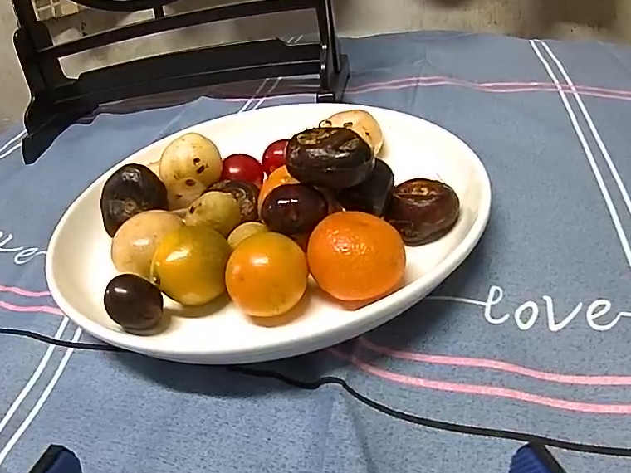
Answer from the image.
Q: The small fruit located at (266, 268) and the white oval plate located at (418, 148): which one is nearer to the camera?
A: The small fruit
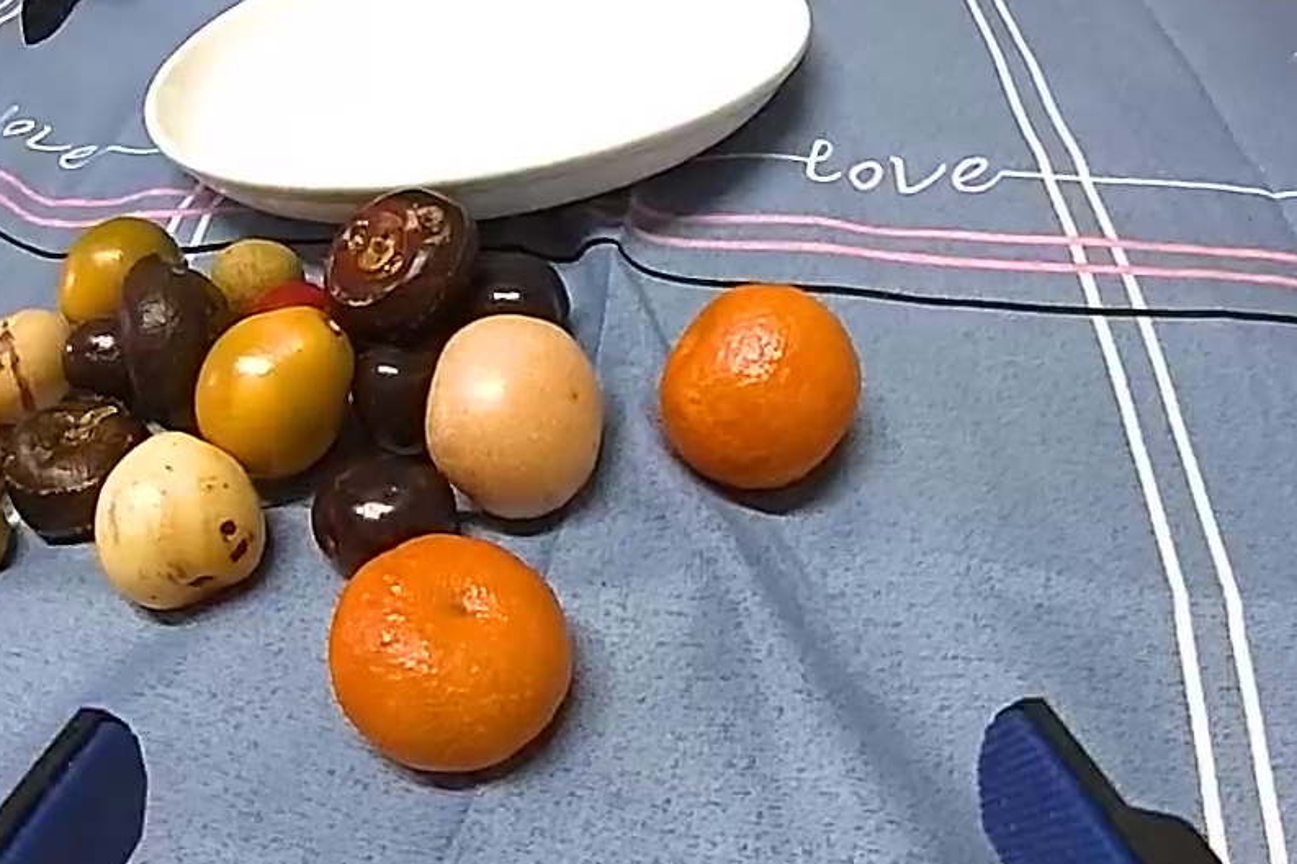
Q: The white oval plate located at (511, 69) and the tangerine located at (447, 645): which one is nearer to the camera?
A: The tangerine
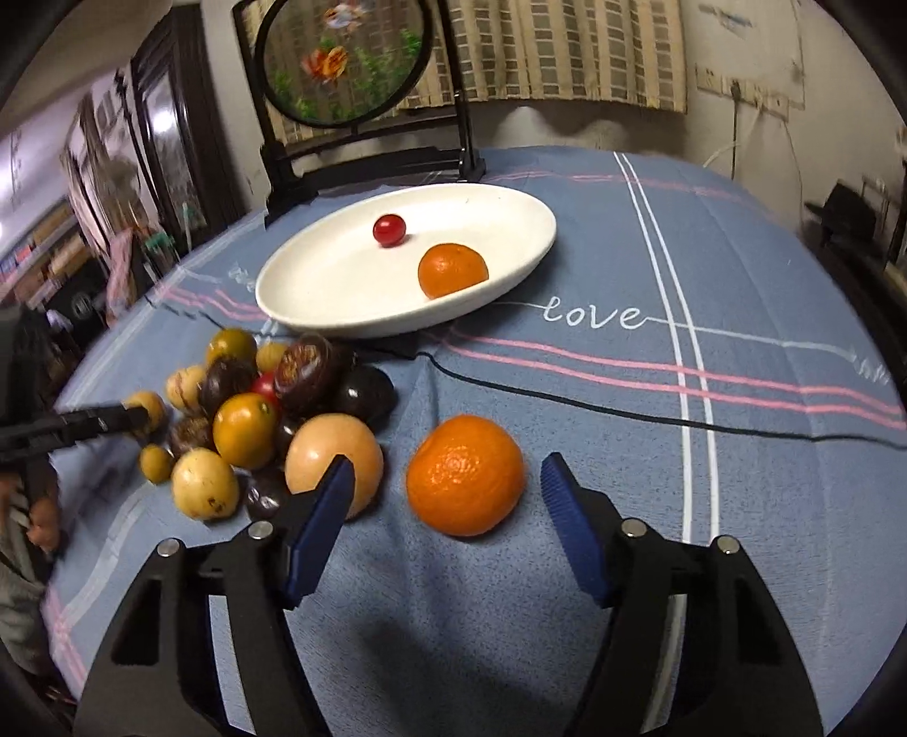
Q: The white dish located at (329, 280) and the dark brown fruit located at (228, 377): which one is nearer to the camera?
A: The dark brown fruit
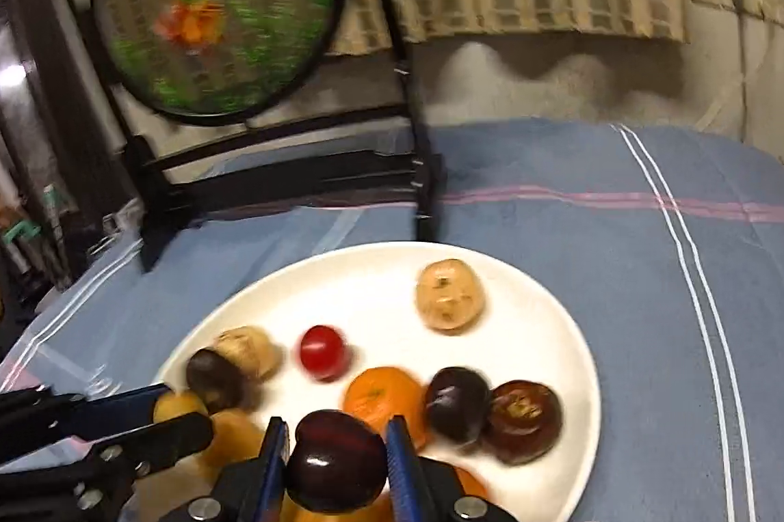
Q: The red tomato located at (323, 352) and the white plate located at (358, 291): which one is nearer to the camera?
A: The red tomato
